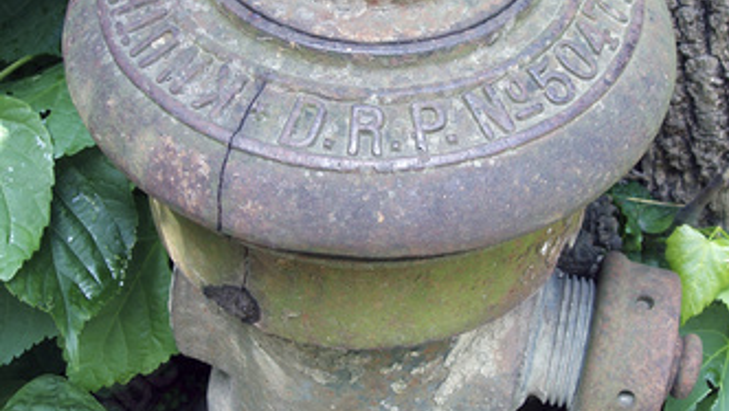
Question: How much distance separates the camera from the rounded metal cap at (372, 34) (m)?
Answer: The rounded metal cap at (372, 34) sits about 0.749 metres away.

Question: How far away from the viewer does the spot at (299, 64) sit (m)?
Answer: 0.750 metres from the camera.

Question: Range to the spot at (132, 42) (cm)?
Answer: Depth: 77.3 centimetres.

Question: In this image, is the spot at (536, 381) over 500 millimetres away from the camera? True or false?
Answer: True.

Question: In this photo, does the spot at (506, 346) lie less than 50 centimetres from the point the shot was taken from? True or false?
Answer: False.

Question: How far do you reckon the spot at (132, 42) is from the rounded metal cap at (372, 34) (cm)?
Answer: Around 12.7 centimetres, point to point.

